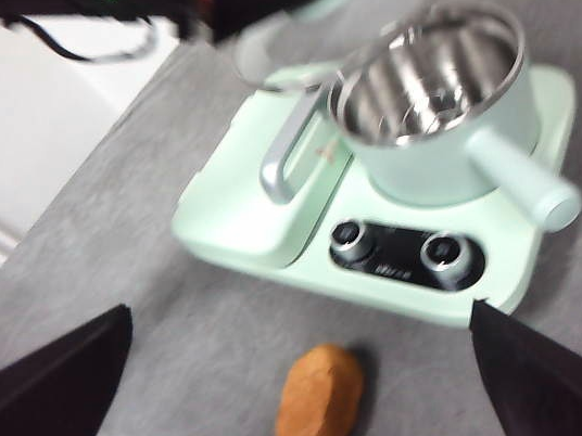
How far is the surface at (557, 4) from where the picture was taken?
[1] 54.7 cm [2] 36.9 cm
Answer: [1]
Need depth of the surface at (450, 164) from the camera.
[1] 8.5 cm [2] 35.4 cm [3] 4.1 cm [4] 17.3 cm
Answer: [2]
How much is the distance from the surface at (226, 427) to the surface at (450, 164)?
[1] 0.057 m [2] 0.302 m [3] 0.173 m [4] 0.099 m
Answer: [2]
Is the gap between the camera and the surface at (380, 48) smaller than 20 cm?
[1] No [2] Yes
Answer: [1]
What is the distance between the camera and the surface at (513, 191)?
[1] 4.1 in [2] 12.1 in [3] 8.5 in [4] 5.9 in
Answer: [2]
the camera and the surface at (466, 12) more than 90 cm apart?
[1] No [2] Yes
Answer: [1]
